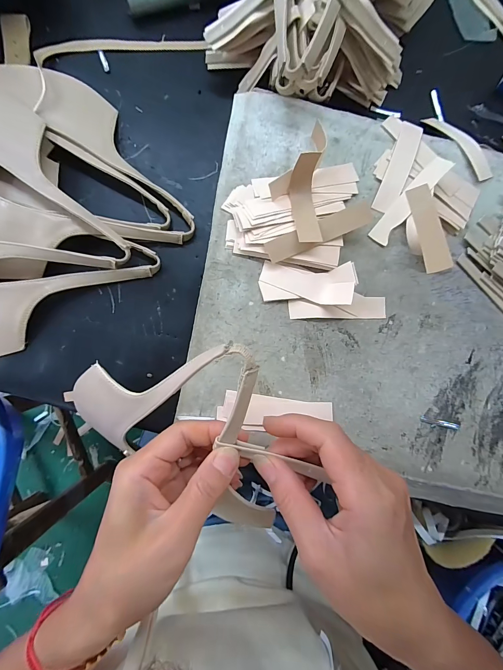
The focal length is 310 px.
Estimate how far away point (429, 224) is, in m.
0.240
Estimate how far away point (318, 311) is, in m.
0.255
